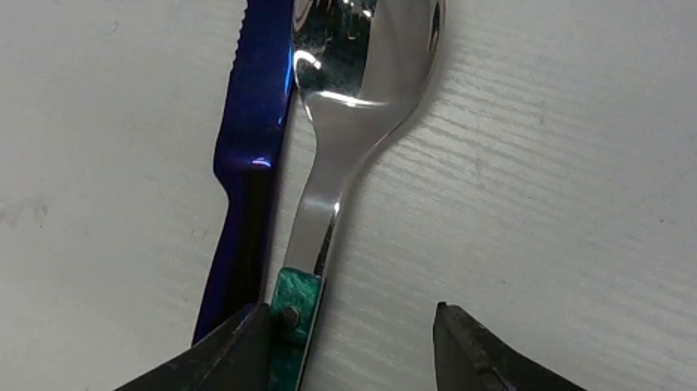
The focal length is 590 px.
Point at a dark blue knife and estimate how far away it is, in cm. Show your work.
Location: (269, 73)
Opposite edges: (225, 103), (286, 114)
Apparent size = √((286 - 225)² + (114 - 103)²) = 62 px
Actual size ≈ 1.8 cm
Depth = focal length × actual size / apparent size = 590 × 1.8 / 62 = 17.1 cm
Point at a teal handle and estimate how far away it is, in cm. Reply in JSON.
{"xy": [281, 379], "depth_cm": 15.5}
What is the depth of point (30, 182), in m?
0.180
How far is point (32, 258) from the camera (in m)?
0.179
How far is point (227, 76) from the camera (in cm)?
16.9
